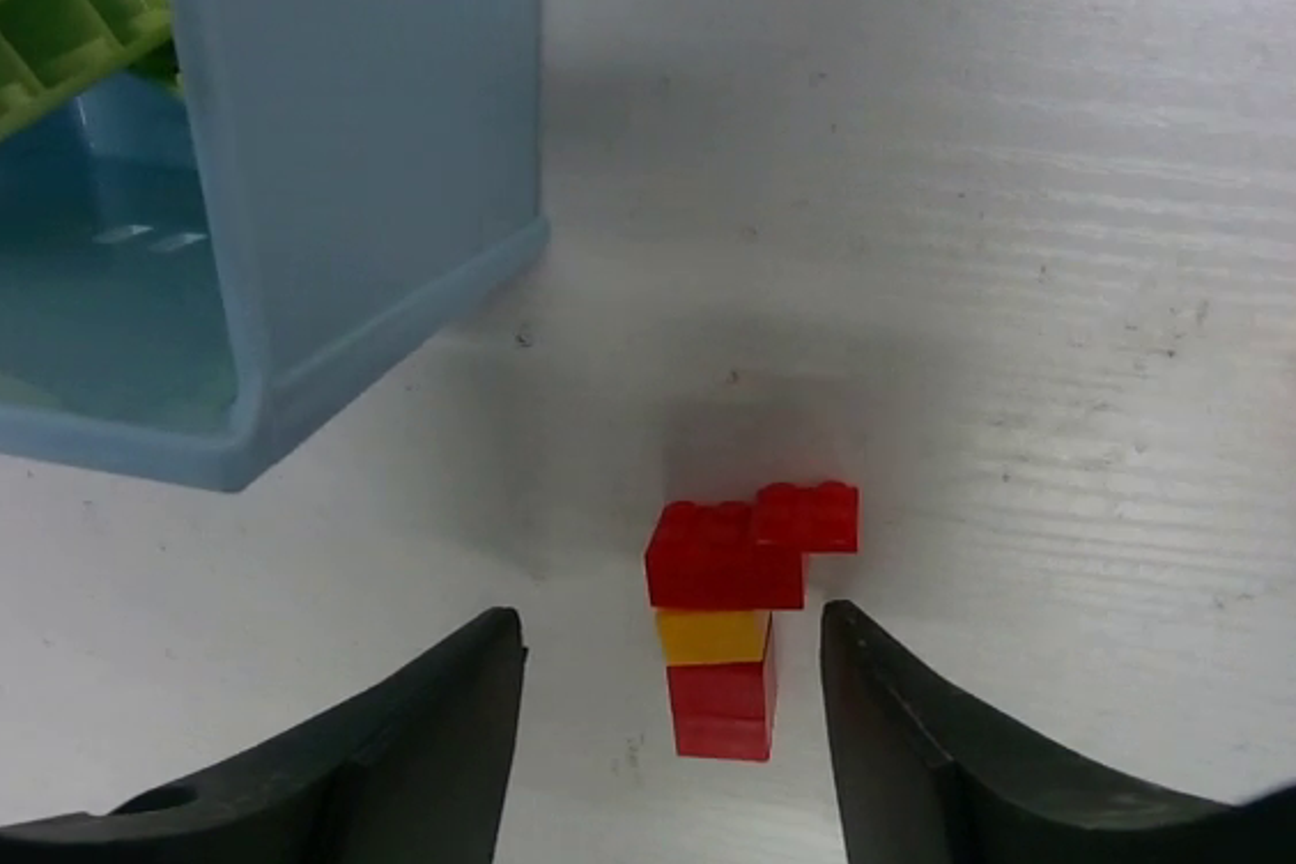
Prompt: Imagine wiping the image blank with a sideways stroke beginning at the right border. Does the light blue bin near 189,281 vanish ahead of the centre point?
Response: no

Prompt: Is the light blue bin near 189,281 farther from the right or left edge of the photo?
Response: right

